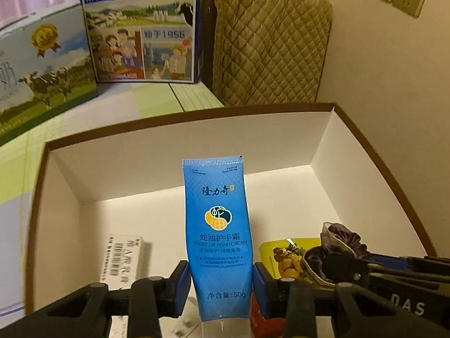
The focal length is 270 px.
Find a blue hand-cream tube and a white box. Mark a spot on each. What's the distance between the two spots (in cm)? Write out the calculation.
Blue hand-cream tube: at (219, 237), depth ≈ 16.0 cm
White box: at (116, 178), depth ≈ 29.7 cm
Offset in the image plane ≈ 13.4 cm
Depth offset = 29.7 − 16.0 = 13.7 cm
Total distance = √(offset in the image plane² + depth offset²) = √(13.4² + 13.7²) = 19.2 cm
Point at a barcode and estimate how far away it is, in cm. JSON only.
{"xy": [118, 249], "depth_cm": 26.4}
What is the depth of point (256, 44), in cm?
56.6
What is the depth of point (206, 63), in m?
0.560
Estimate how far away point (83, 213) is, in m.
0.308
